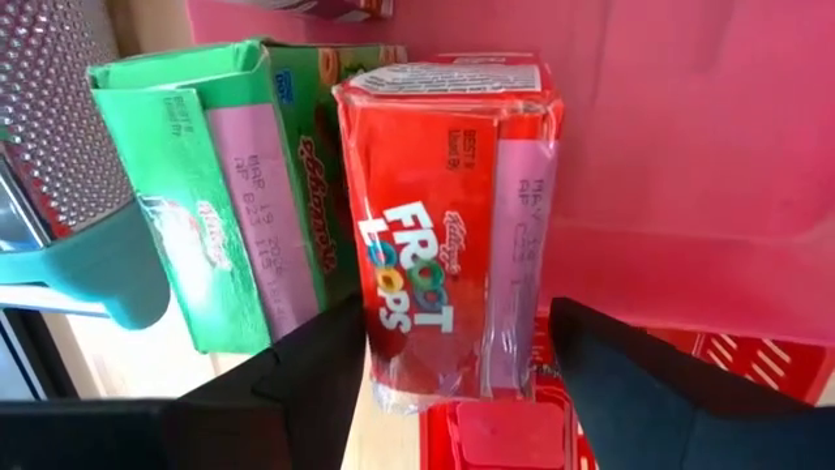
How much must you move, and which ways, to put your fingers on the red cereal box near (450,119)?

Approximately 5 millimetres left, 50 millimetres up and 21 millimetres back.

